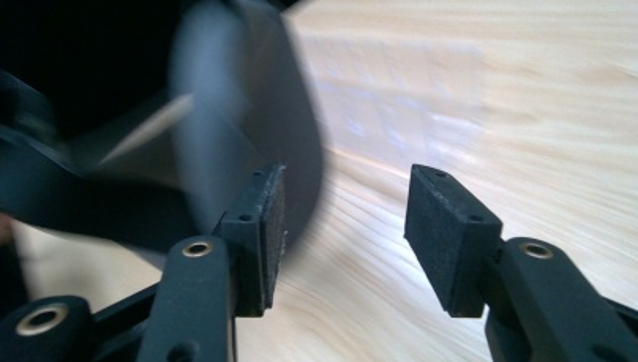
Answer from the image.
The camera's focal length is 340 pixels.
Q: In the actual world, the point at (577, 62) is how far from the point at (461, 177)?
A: 0.150 meters
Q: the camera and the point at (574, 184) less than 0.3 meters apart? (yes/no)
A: yes
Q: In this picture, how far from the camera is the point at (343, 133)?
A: 0.291 meters
